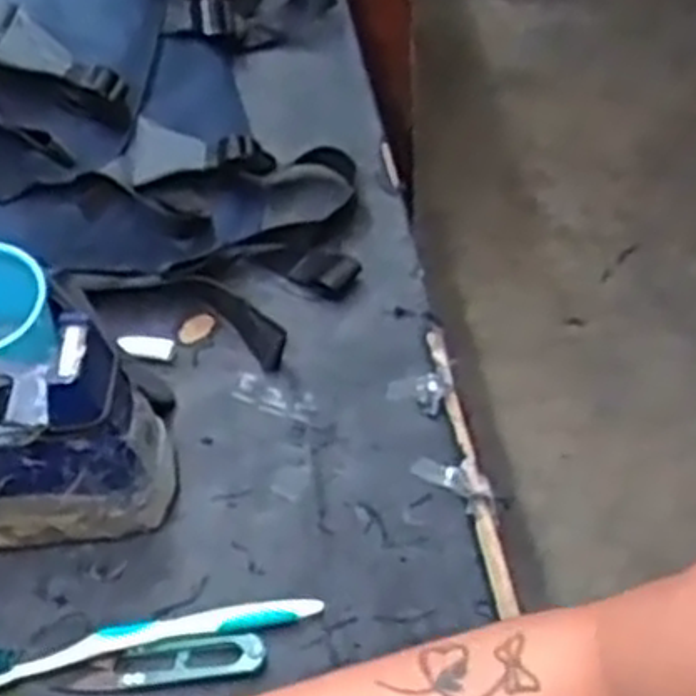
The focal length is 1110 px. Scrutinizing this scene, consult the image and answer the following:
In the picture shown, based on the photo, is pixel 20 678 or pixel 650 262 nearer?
pixel 20 678

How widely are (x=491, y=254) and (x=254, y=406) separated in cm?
118.0

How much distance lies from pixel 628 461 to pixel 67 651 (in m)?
1.174

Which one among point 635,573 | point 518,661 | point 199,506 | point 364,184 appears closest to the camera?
point 518,661

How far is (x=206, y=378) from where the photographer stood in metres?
0.641

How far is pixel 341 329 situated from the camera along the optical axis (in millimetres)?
655

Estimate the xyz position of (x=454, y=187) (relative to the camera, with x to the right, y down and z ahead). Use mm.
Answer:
(177, -268, 1870)

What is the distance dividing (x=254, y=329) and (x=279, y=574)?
152mm

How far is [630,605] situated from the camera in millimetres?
392

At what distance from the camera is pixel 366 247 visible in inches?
27.30

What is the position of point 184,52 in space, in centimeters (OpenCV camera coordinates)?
(-11.7, -21.0, 78.8)

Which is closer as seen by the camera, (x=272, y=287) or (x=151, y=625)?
(x=151, y=625)

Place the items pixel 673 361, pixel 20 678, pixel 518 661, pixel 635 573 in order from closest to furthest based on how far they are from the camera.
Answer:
1. pixel 518 661
2. pixel 20 678
3. pixel 635 573
4. pixel 673 361

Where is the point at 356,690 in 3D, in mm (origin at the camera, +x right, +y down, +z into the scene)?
(3, 121, 389)

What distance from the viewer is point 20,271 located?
0.606m

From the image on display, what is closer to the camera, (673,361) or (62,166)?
(62,166)

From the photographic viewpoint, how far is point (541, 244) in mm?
1811

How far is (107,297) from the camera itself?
0.669 m

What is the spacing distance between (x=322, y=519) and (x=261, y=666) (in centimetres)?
8.7

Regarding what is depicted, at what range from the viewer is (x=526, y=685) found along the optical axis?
1.262ft

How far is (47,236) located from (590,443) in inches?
42.22

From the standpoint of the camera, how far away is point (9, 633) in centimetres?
54.7

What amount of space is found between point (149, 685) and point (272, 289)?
25.6cm
